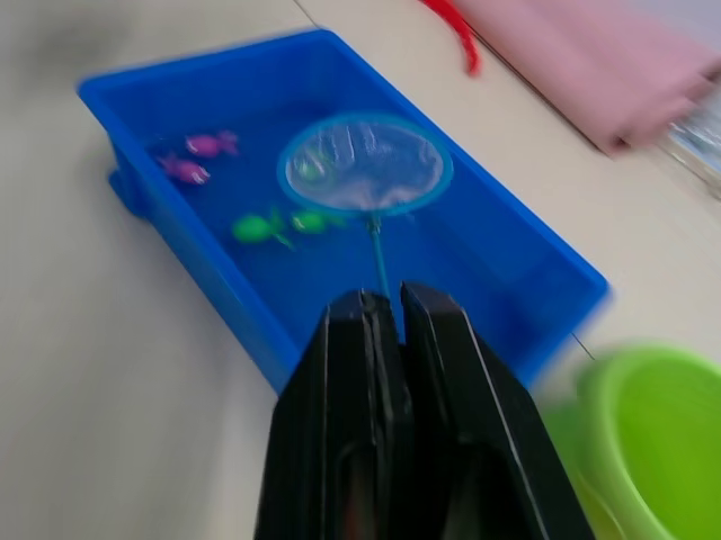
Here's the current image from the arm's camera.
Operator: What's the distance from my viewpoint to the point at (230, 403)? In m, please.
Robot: 0.25 metres.
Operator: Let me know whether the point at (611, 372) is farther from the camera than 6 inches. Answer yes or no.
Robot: Yes.
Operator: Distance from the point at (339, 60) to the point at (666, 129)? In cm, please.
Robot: 41 centimetres.
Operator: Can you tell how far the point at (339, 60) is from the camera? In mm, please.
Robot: 326 millimetres.
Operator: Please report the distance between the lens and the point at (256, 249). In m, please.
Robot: 0.28 metres.
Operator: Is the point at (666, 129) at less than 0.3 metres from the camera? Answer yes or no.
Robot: No.
